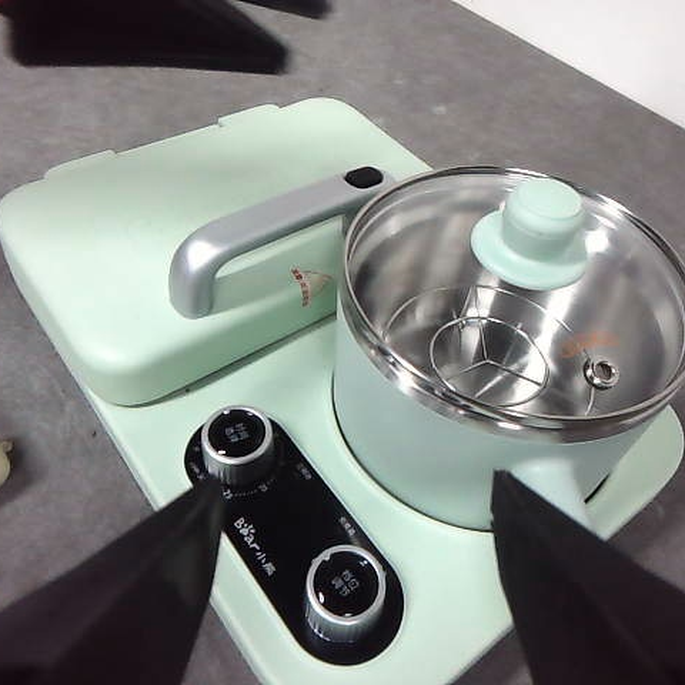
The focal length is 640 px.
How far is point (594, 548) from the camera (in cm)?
9.0
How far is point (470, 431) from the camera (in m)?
0.243
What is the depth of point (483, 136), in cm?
62.6
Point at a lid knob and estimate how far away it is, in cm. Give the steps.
Location: (531, 243)
Endpoints: (473, 234), (584, 234)
Span in the image = 584 - 473 = 111 px
True span: about 4.4 cm
Depth = focal length * true span / span in the image = 640 * 4.4 / 111 = 25.4 cm
